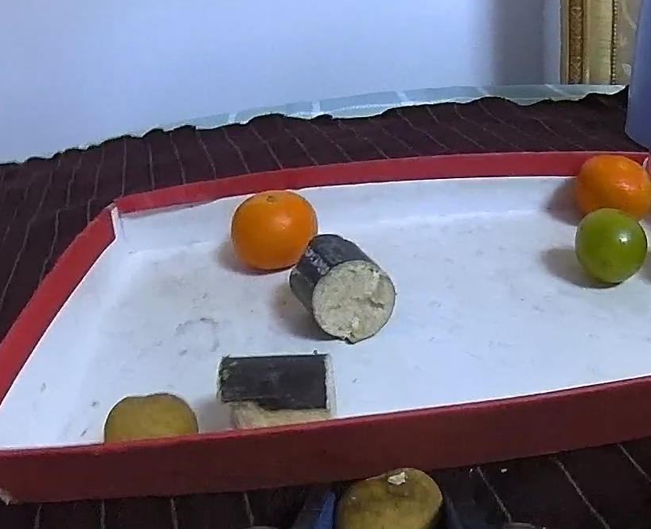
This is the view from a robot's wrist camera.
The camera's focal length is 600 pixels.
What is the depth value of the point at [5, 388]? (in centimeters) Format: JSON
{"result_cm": 19.6}

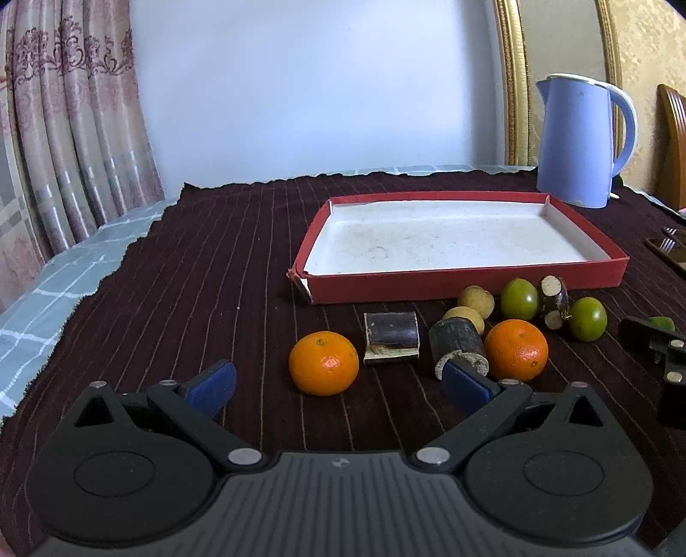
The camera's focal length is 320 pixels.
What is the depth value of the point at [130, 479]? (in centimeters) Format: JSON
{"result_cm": 4.4}

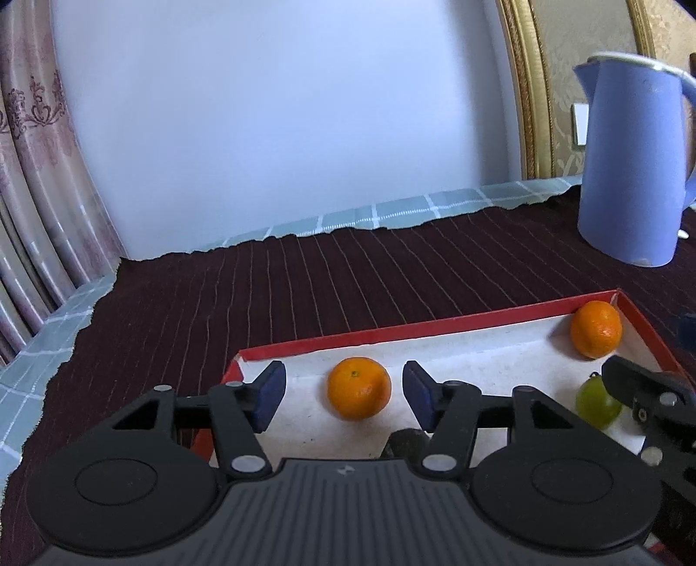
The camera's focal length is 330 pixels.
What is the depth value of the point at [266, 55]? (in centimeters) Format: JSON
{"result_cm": 57.0}

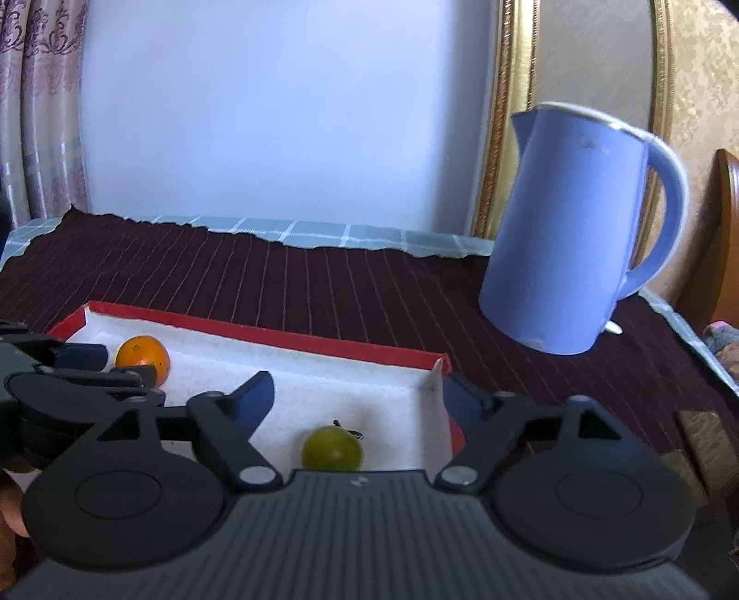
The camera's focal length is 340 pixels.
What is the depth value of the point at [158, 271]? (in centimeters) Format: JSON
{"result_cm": 36.8}

